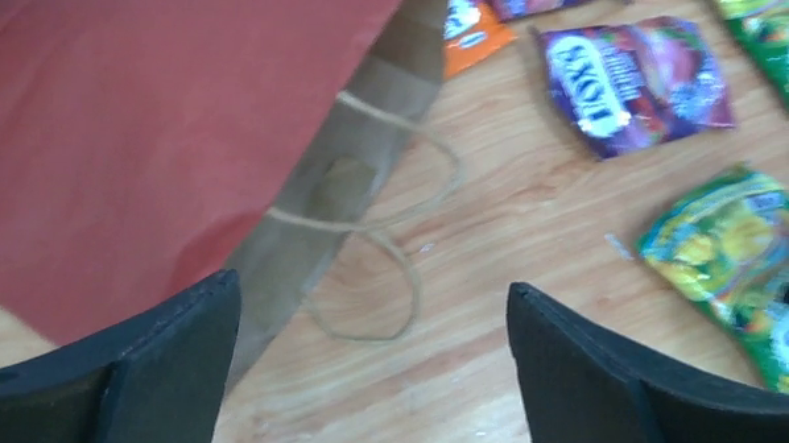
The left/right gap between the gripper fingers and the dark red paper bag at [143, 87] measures 13.1 cm left.
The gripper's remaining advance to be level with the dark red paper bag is 15.5 cm.
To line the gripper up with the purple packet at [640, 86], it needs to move 22.0 cm right.
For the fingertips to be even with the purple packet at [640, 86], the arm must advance 29.1 cm.
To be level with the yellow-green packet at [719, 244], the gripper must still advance 16.1 cm.
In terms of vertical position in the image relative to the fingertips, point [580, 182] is further up.
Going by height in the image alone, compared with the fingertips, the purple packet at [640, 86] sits higher.
